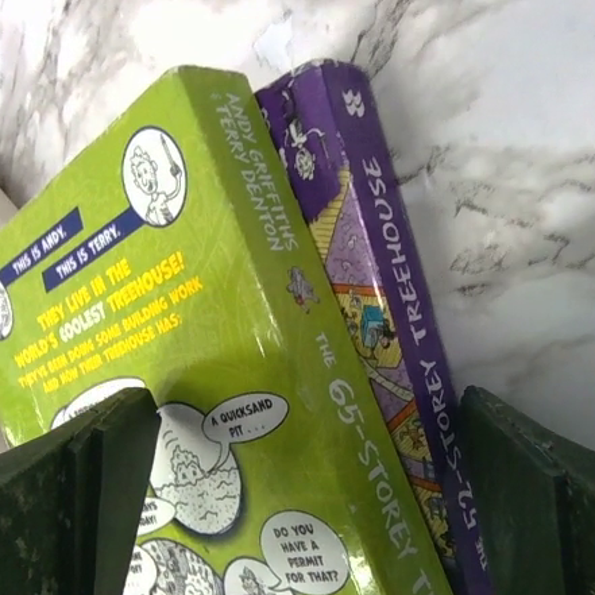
Question: If someone looked at this image through the back of the sheet, on which side of the green book at (146,284) would they see the purple book at (317,104), right or left?
Answer: left

Question: To approach the green book at (146,284) from its side facing away from the gripper, should you come in from the left or right, in the camera's view?
Answer: left

Question: Which is nearer to bumping into the bottom border of the picture: the green book at (146,284) or the purple book at (317,104)?
Answer: the green book

